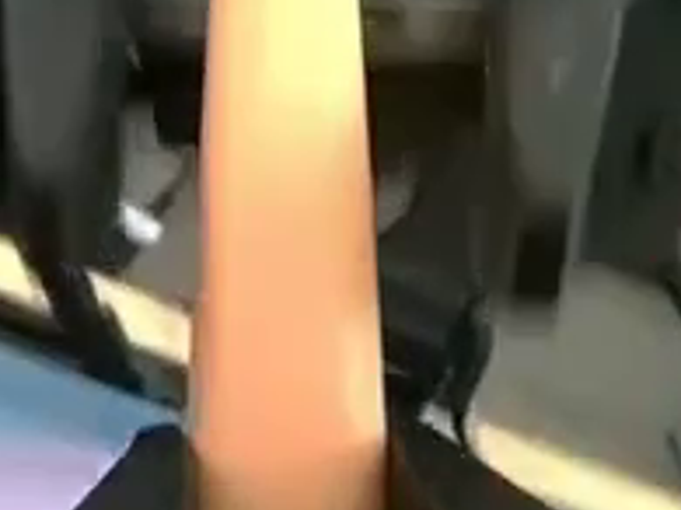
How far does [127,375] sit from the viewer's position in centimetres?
63.5

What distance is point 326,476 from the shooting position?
0.316 feet

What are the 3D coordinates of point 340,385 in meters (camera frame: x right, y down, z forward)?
(0.000, 0.012, 0.100)

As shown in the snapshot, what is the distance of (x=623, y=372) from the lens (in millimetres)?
3583

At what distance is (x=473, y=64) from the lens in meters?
0.168

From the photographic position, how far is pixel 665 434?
324.0cm

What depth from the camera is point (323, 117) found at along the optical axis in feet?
0.373

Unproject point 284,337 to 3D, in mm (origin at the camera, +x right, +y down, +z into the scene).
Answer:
(-5, 7, 101)

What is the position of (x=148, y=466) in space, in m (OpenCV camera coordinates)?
(-0.016, 0.018, 0.092)

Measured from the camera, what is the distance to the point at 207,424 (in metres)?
0.098

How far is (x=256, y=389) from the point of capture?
0.324 ft

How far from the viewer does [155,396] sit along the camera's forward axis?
2.088ft
